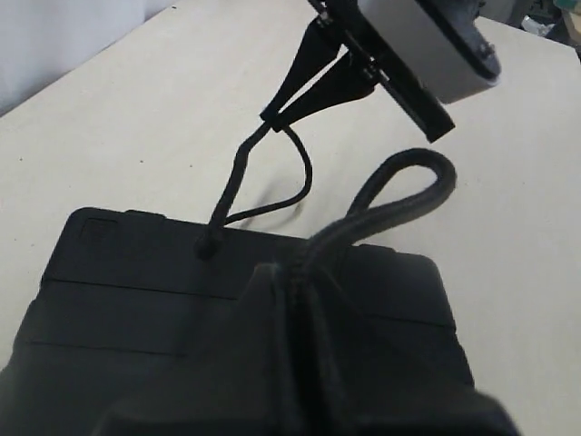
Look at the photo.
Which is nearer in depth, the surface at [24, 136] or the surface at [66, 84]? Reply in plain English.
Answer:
The surface at [24, 136] and the surface at [66, 84] differ in depth, and the closer of them is the surface at [24, 136].
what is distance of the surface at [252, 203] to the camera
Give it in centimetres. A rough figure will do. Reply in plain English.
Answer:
The camera sees the surface at [252, 203] at a depth of 43 cm.
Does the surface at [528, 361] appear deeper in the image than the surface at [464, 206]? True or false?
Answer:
False
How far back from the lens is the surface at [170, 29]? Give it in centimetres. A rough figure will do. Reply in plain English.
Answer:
From where the picture was taken, the surface at [170, 29] is about 63 cm away.
